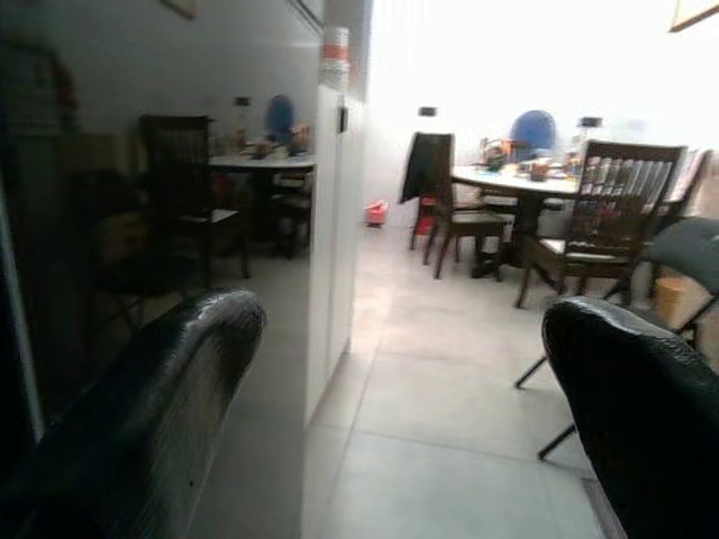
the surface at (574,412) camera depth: 9.3 cm
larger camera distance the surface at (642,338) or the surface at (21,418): the surface at (21,418)
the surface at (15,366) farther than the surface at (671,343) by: 10.5 cm
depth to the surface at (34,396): 18.3 cm
